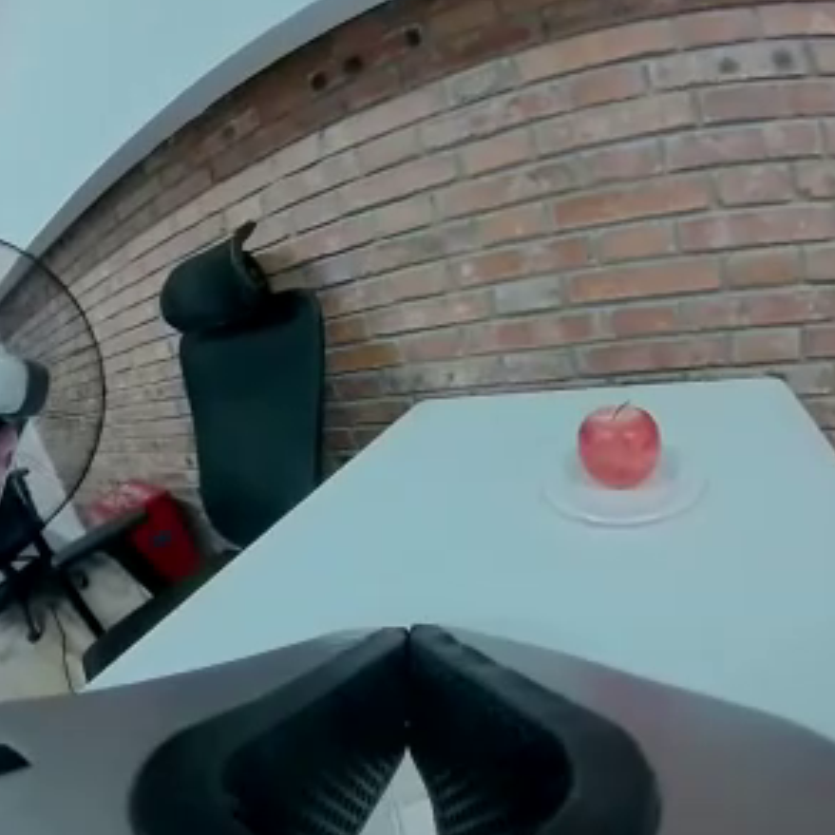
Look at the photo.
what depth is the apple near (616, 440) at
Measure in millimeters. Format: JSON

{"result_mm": 376}

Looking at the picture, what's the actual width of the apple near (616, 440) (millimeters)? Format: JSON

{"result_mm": 74}

